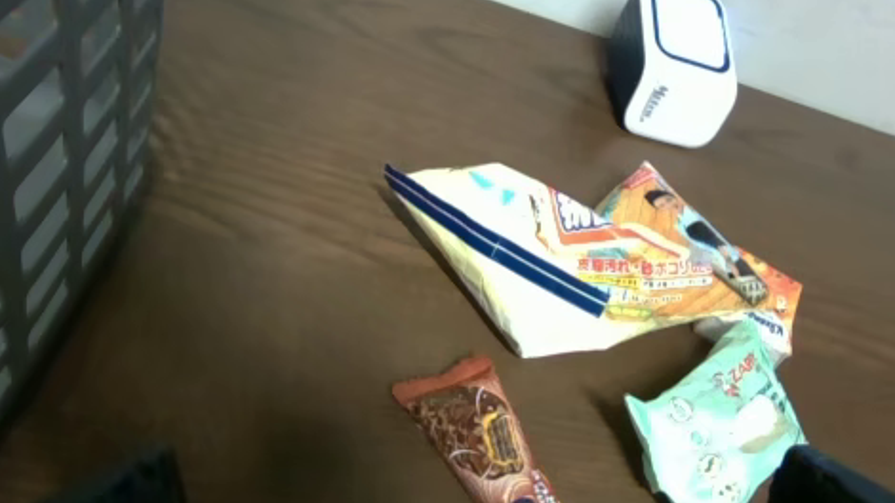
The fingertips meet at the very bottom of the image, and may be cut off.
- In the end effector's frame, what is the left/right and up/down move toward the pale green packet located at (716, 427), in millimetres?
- 119 millimetres right, 131 millimetres down
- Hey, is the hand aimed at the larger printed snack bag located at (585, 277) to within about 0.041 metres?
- No
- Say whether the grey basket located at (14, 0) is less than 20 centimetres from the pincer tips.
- Yes
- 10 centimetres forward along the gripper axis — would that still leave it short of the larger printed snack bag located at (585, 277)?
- Yes
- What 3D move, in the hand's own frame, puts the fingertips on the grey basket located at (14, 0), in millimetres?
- 89 millimetres left, 65 millimetres up, 60 millimetres forward
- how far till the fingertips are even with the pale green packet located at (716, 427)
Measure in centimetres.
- 16.1 centimetres
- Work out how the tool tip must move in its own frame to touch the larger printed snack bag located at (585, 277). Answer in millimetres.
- 56 millimetres right, 69 millimetres down, 200 millimetres forward
